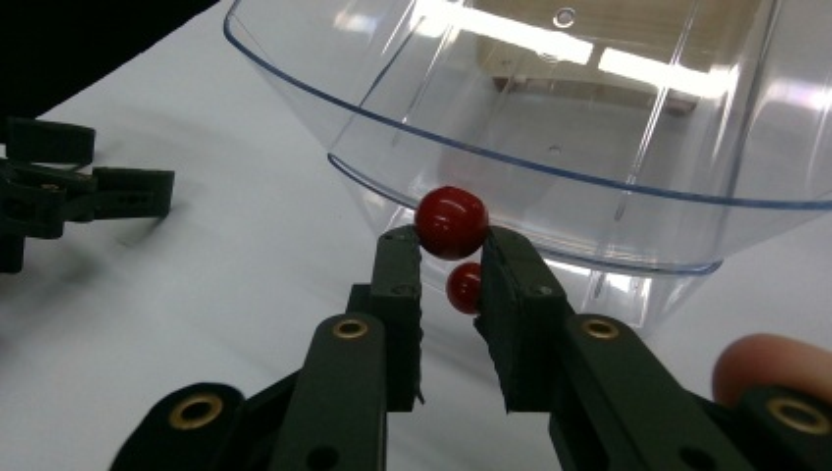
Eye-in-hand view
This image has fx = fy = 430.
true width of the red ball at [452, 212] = 0.018 m
